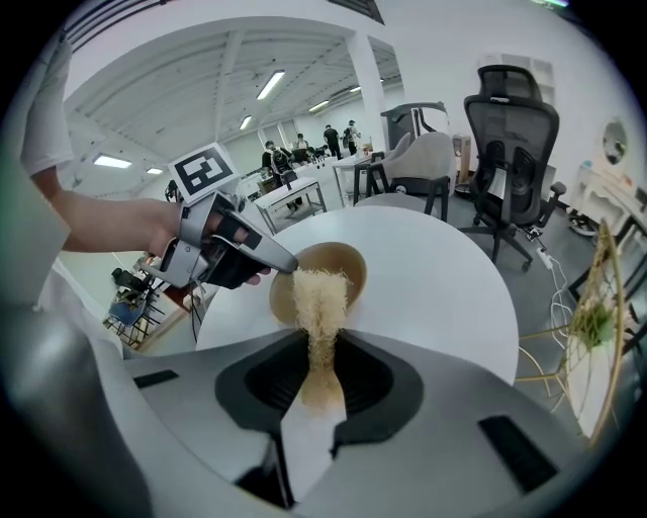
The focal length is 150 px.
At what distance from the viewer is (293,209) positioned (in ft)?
6.477

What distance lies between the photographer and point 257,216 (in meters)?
3.628

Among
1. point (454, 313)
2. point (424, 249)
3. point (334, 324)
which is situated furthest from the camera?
point (424, 249)

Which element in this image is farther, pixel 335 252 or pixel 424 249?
pixel 424 249

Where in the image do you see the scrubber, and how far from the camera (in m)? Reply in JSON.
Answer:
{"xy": [317, 305], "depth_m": 0.097}

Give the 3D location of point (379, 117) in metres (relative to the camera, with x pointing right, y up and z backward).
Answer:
(0.776, 1.960, -1.662)

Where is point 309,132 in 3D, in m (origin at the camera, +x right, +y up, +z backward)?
(-0.529, 4.272, -4.419)

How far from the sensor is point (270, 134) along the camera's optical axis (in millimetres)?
4390

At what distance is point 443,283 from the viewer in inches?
6.63

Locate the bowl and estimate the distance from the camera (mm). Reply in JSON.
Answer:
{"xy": [343, 262], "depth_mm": 179}

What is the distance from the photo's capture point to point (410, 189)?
1.673 meters

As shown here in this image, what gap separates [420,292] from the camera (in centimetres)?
17.3

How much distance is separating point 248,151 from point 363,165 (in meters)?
5.590

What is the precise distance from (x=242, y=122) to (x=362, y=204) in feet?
18.360

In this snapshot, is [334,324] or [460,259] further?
[460,259]

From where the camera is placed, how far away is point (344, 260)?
178mm

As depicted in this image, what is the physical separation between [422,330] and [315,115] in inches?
242.91

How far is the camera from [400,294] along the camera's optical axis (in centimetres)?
18.0

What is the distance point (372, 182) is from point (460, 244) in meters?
0.875
